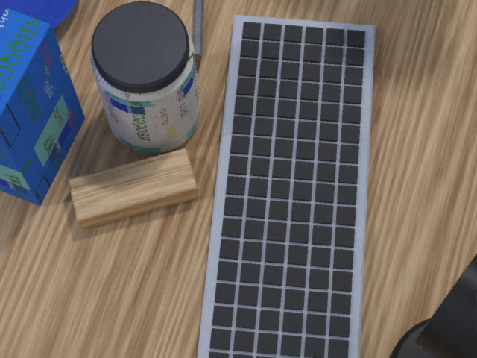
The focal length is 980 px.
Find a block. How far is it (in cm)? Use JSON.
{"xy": [133, 188], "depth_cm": 83.0}
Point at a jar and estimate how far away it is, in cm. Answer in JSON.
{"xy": [146, 76], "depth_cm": 75.1}
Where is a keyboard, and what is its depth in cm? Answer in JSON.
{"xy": [291, 192], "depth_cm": 84.0}
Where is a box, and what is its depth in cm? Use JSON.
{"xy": [33, 107], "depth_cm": 75.4}
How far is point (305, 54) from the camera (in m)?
0.885
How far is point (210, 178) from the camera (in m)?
0.860
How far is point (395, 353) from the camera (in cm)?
76.9
